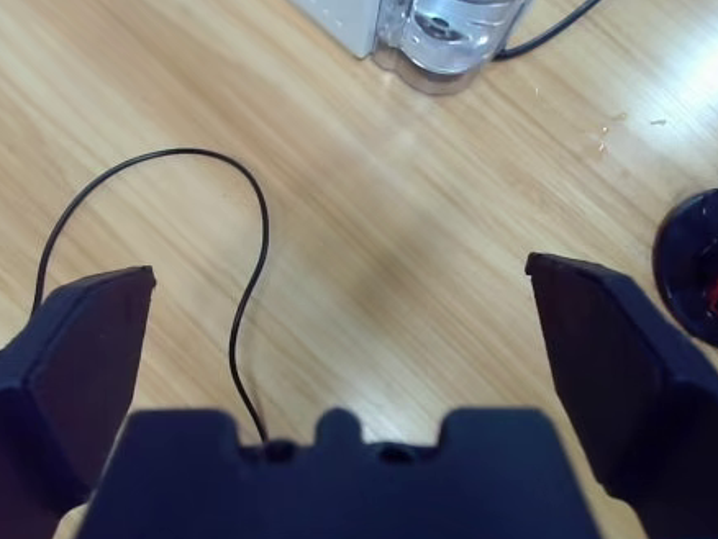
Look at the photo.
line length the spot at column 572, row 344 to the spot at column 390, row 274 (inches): 8
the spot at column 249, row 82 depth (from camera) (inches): 13
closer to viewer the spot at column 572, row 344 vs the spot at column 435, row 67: spot at column 572, row 344
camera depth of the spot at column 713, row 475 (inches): 3
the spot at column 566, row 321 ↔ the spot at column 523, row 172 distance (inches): 10
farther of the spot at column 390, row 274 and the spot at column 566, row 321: spot at column 390, row 274
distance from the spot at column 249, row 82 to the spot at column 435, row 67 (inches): 5
